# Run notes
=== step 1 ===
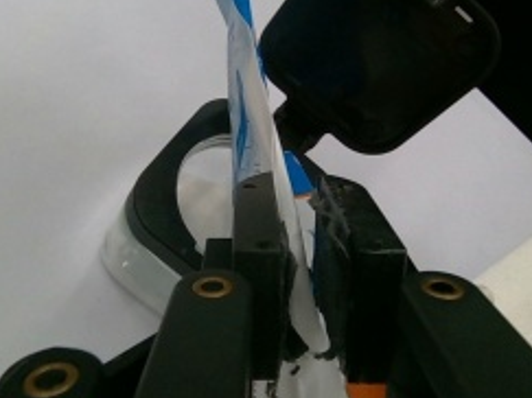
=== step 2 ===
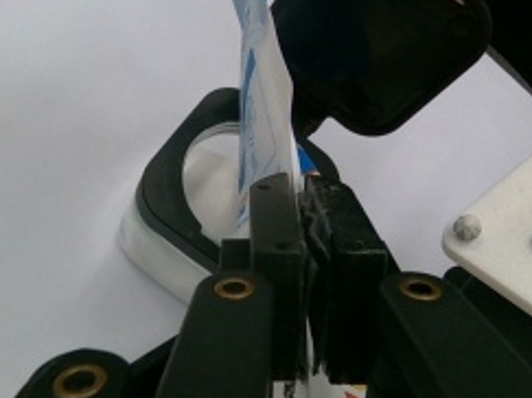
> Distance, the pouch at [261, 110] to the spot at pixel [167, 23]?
20.3 cm
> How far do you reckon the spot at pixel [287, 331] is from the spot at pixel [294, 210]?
2.4 cm
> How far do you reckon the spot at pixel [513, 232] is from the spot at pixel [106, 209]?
19.3 cm
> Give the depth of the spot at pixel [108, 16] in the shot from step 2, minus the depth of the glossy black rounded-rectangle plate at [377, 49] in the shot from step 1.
11.0 cm
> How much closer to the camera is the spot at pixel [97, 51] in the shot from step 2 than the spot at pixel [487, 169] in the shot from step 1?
12.1 cm
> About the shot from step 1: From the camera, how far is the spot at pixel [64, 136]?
24.7 cm
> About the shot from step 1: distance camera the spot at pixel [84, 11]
28.1 cm
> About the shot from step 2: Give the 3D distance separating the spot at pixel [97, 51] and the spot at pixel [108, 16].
2.7 cm
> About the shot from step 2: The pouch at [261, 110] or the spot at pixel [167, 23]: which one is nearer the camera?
the pouch at [261, 110]
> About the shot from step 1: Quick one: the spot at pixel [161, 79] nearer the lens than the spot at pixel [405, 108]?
no
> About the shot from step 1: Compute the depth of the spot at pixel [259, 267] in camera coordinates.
8.0 cm
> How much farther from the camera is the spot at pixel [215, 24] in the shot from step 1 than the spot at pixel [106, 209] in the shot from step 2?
7.3 cm
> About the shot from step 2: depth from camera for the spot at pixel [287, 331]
8.4 cm
